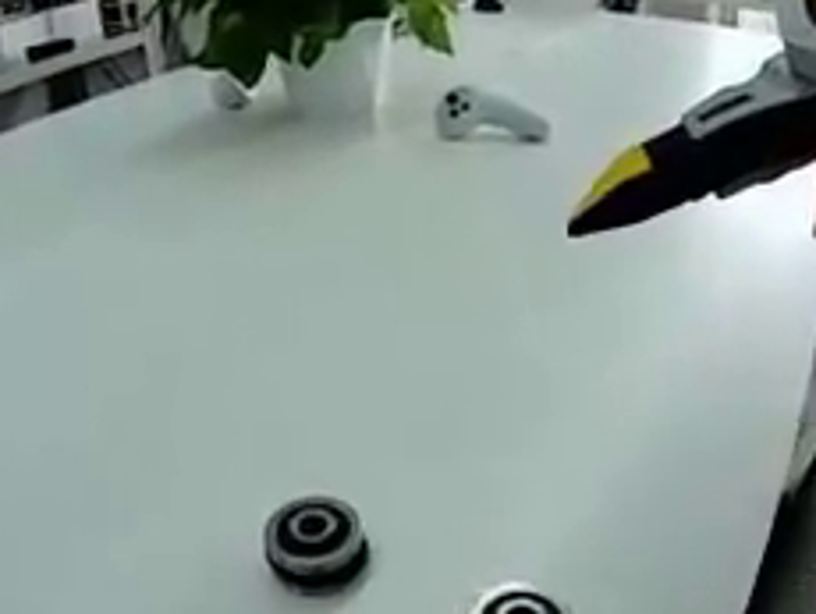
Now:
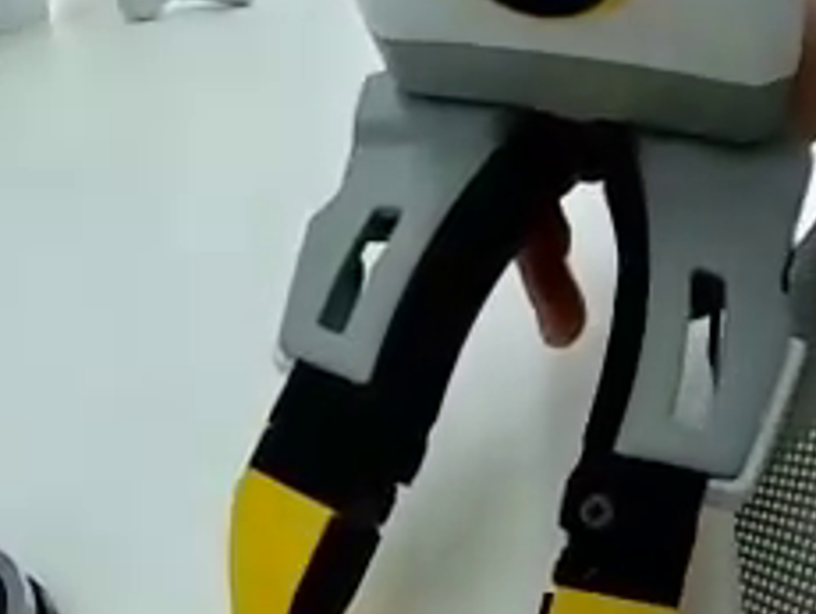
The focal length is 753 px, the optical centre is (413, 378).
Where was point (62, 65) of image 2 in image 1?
[387, 161]
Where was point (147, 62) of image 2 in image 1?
[460, 175]
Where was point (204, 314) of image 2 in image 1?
[482, 398]
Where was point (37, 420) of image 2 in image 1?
[370, 441]
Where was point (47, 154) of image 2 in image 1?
[380, 254]
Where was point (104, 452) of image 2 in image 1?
[410, 467]
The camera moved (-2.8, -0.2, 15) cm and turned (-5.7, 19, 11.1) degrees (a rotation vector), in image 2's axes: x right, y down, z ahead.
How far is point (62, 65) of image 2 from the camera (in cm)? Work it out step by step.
In image 1: (387, 161)
Lens distortion: too large to triangulate
Depth ≈ 50.4 cm
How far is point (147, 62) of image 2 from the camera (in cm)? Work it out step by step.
In image 1: (460, 175)
Lens distortion: too large to triangulate
Depth ≈ 48.5 cm
